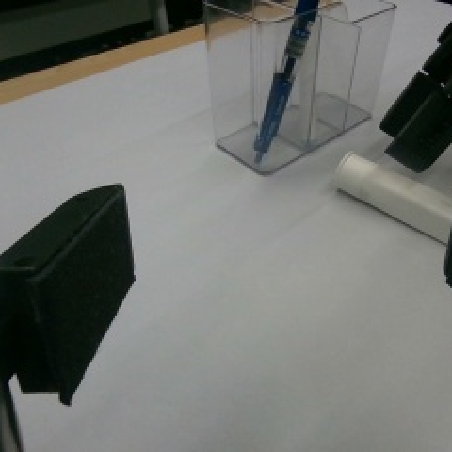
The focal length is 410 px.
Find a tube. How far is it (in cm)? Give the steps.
Position in the image: (396, 194)
Opposite edges: (388, 213), (405, 175)
Size in the image = sqrt((405 - 388)^2 + (213 - 175)^2) = 42 px
Actual size: about 2.5 cm
Depth = focal length * actual size / size in the image = 410 * 2.5 / 42 = 24.4 cm
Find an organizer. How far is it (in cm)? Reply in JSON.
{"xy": [360, 57], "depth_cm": 28.5}
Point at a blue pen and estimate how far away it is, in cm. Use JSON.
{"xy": [281, 85], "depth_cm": 24.7}
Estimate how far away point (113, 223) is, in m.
0.091
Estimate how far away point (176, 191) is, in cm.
27.6
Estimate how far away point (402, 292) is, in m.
0.215
